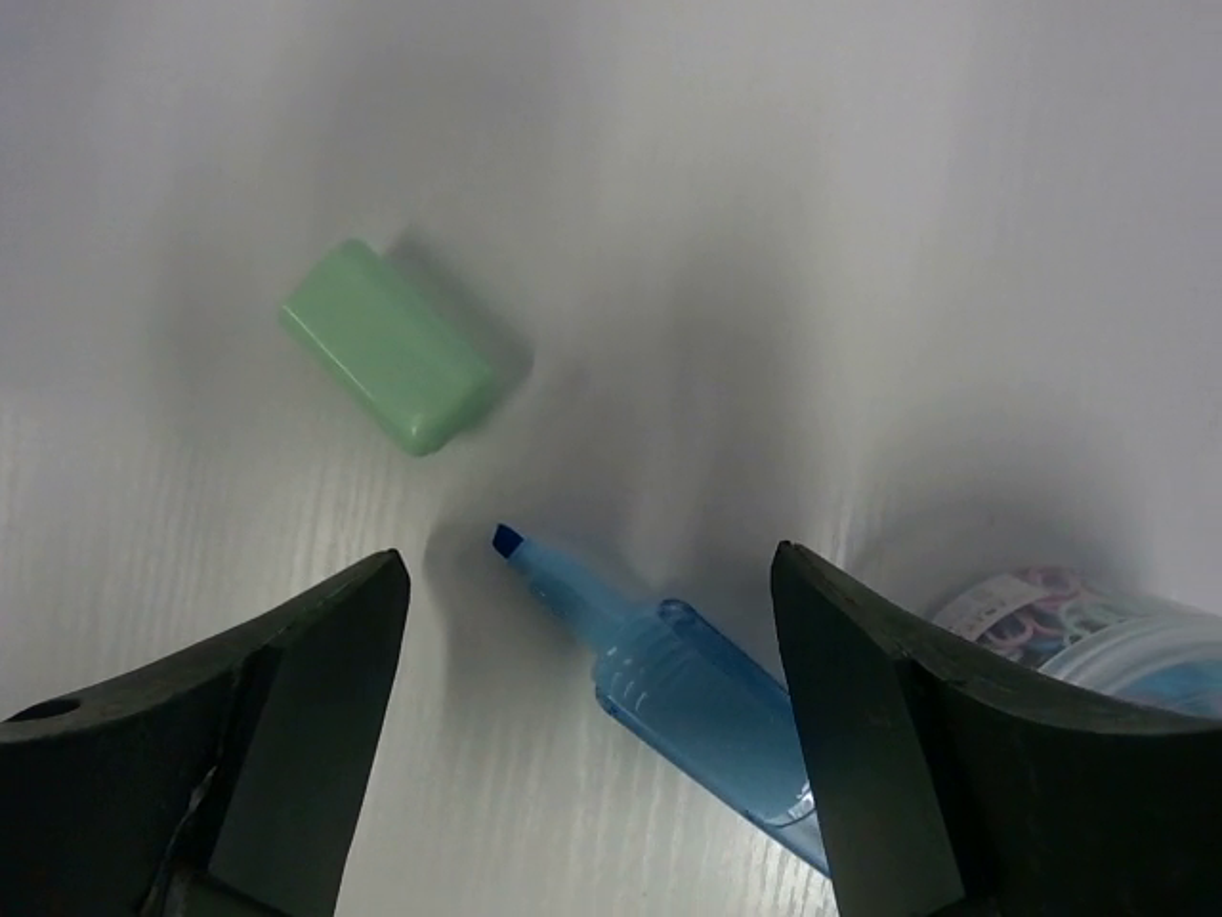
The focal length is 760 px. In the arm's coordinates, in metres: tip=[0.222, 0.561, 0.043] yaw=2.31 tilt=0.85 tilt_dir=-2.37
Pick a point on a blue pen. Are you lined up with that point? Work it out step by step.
Blue pen: pixel (673, 679)
Spot straight below the gripper: (592, 554)
Error right in the picture ≈ 0.016 m
Error up in the picture ≈ -0.021 m
Picture right, in the arm's axes = (cos(yaw), sin(yaw)) = (cos(2.31), sin(2.31)) = (-0.674, 0.739)
Picture up, in the arm's axes = (-sin(yaw), cos(yaw)) = (-0.739, -0.674)
Move = error right · picture right + error up · picture up = 0.016 · (-0.674, 0.739) + (-0.021) · (-0.739, -0.674) = (0.005, 0.026) m
New position = tip + move = (0.222, 0.561) + (0.005, 0.026) = (0.227, 0.587) m
Length of the move = √(0.005² + 0.026²) = 0.026 m
Lined up (within 0.02 m)? 0.026 ≥ 0.02, so no
